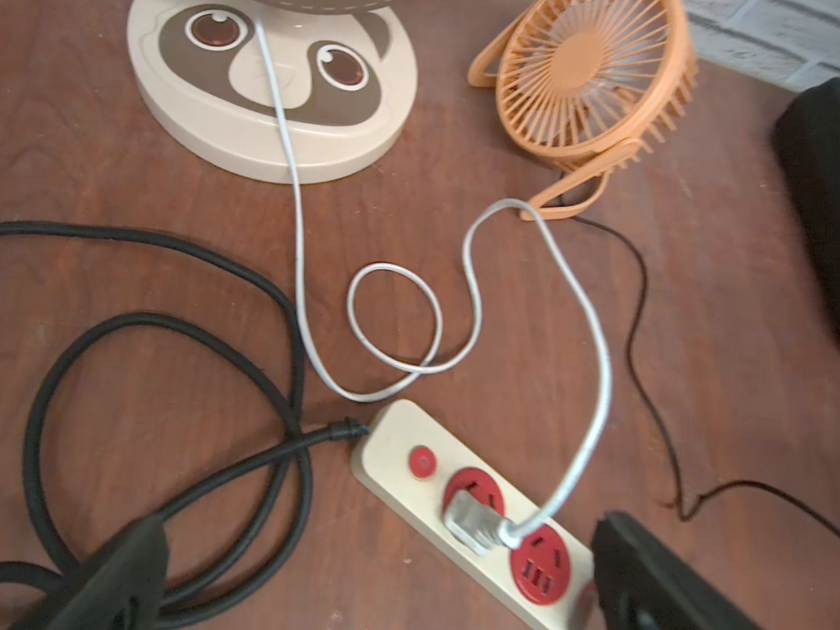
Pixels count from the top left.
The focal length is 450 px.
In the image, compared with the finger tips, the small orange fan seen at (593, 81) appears higher.
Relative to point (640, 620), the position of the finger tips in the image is higher.
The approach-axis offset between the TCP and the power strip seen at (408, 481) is 10.7 centimeters.
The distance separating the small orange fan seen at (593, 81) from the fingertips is 31.3 centimeters.
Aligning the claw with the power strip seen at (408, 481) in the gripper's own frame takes 1.3 centimeters to the right and 11.7 centimeters down.
